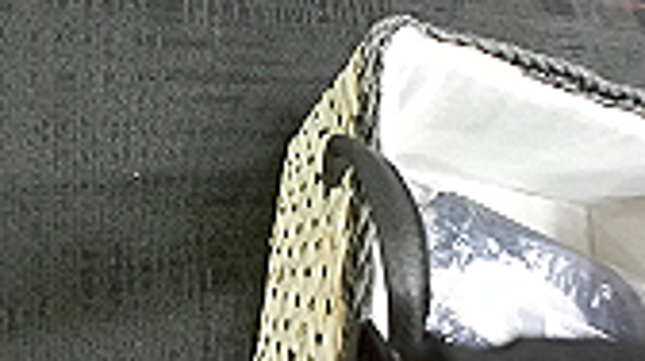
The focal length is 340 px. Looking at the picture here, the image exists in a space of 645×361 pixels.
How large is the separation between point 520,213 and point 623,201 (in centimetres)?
9.4

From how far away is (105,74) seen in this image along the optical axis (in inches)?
11.64

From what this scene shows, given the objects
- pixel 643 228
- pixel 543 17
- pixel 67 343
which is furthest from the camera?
pixel 543 17

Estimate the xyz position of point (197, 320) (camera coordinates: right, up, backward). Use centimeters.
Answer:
(-9.7, -10.5, -27.6)

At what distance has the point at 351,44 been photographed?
1.288 ft

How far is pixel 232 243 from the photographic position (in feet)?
0.979

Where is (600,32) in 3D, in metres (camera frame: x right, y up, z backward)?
(0.472, 0.263, -0.570)

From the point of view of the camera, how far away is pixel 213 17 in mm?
343

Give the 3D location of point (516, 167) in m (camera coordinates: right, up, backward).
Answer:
(0.197, 0.023, -0.342)

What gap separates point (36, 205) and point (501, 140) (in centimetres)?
38.1

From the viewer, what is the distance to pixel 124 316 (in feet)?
0.853

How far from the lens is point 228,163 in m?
0.314

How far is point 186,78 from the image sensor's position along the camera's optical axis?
319mm

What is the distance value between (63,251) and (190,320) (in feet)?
0.353

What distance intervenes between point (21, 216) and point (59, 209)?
0.079ft

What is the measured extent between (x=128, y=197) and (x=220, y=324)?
5.04 inches

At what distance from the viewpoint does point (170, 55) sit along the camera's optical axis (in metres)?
0.319

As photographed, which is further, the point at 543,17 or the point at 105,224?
the point at 543,17

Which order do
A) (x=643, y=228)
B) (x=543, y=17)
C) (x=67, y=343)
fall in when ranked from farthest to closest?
1. (x=543, y=17)
2. (x=643, y=228)
3. (x=67, y=343)

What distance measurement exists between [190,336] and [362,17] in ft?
1.252

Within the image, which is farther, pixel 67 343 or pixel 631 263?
pixel 631 263

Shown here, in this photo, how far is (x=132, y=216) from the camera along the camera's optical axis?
27.7 centimetres

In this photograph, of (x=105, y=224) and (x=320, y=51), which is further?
(x=320, y=51)
